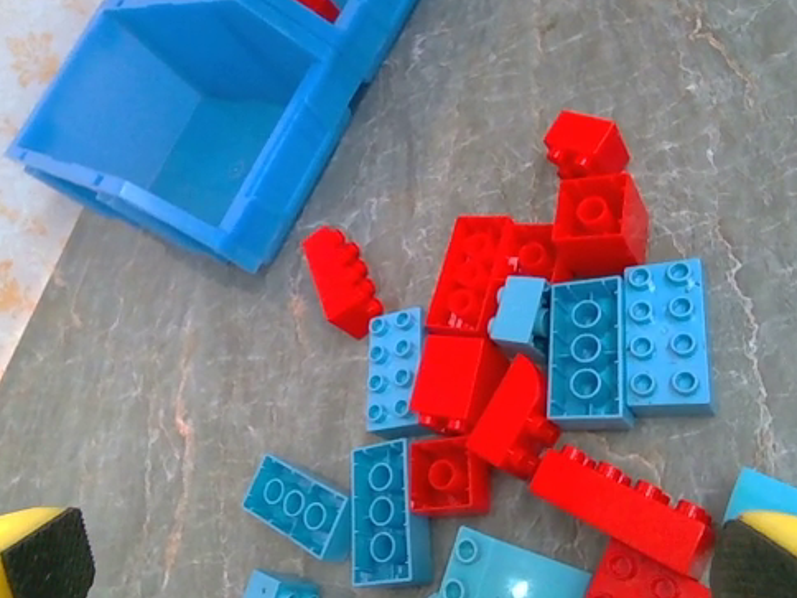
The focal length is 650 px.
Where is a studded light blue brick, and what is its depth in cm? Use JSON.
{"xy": [392, 537], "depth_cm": 29.2}
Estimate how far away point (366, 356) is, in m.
0.373
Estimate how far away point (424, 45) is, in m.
0.461
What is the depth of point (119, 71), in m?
0.537
